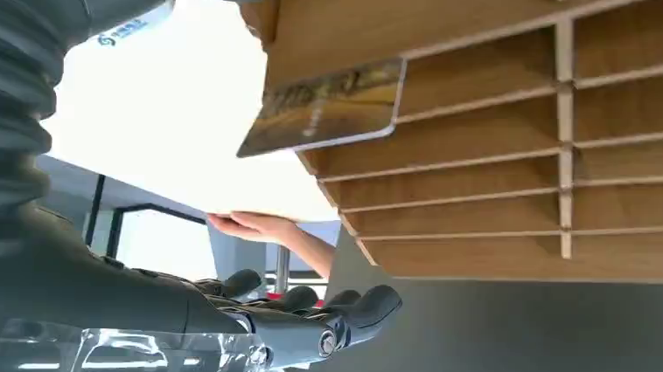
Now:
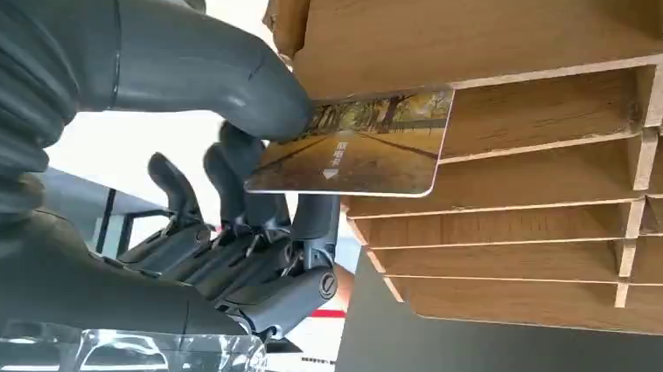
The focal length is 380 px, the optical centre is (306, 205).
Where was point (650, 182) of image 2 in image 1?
[573, 132]
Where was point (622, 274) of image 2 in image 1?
[563, 224]
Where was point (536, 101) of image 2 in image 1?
[473, 64]
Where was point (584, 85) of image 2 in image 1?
[513, 47]
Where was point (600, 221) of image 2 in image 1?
[540, 175]
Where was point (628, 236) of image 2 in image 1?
[563, 186]
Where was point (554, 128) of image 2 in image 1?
[486, 87]
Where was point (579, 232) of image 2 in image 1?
[522, 186]
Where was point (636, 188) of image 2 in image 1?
[561, 138]
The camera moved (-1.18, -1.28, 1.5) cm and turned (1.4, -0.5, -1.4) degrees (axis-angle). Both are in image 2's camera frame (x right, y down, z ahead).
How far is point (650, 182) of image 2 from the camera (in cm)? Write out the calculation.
In image 1: (573, 132)
Lens distortion: small
Corrected for the turn = (573, 132) rotated by (-1.4, 0.5, 1.4) degrees = (578, 148)
Parallax in x = 578 - 650 = -72 px
Pixels from centre = 578 - 306 = 272 px
Depth = (focal length * move right - pixels from centre * move ahead) / parallax = (380 * (-1.18) - 272 * 1.5) / (-72) = (-448.4 - 408) / (-72) = -856.4 / (-72) = 11.9 cm
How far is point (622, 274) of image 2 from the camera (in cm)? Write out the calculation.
In image 1: (563, 224)
Lens distortion: small
Corrected for the turn = (563, 224) rotated by (-1.4, 0.5, 1.4) degrees = (568, 240)
Parallax in x = 568 - 622 = -54 px
Pixels from centre = 568 - 306 = 262 px
Depth = (focal length * move right - pixels from centre * move ahead) / parallax = (380 * (-1.18) - 262 * 1.5) / (-54) = (-448.4 - 393) / (-54) = -841.4 / (-54) = 15.6 cm
